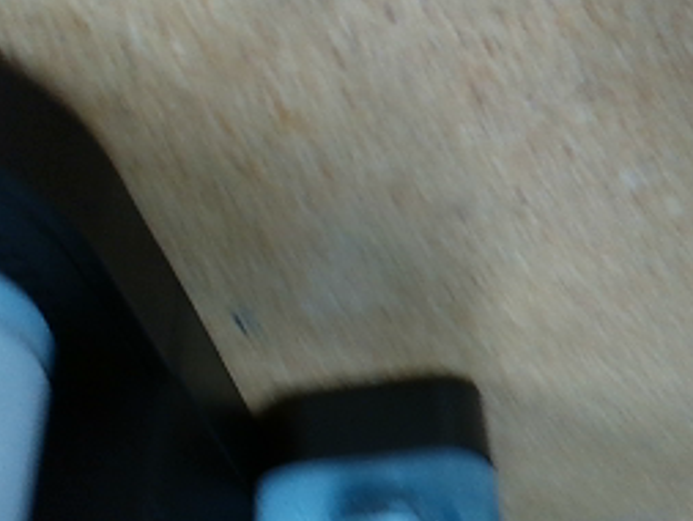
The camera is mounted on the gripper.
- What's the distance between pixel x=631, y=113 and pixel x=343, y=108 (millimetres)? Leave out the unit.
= 66
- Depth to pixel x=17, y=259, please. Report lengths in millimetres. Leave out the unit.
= 173
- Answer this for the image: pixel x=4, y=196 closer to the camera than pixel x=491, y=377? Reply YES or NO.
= YES
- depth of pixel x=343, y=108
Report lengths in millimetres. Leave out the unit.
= 184
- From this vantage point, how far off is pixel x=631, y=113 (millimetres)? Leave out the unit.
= 190
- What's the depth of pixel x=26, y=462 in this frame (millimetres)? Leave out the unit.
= 172
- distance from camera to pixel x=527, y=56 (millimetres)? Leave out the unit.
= 175
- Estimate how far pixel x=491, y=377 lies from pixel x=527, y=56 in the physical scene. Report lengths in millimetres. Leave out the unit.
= 135
